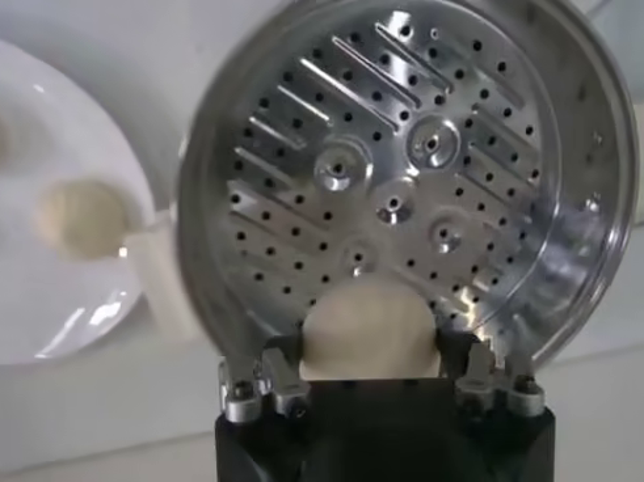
the surface at (294, 253) depth value: 336 mm.
far object the surface at (302, 431) vs the surface at (430, 125): The surface at (430, 125).
less depth (the surface at (551, 338) vs the surface at (559, 360)): The surface at (551, 338).
depth to the surface at (274, 91): 296 mm.
the surface at (301, 148) depth: 312 mm.
